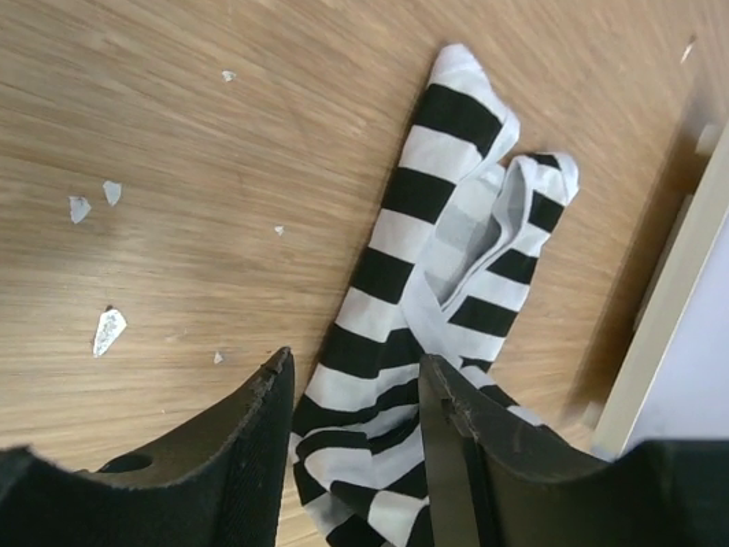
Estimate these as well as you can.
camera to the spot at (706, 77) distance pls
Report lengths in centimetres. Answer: I'd say 55.3 cm.
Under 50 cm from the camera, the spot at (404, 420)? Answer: yes
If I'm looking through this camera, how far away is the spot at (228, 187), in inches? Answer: 7.3 in or so.
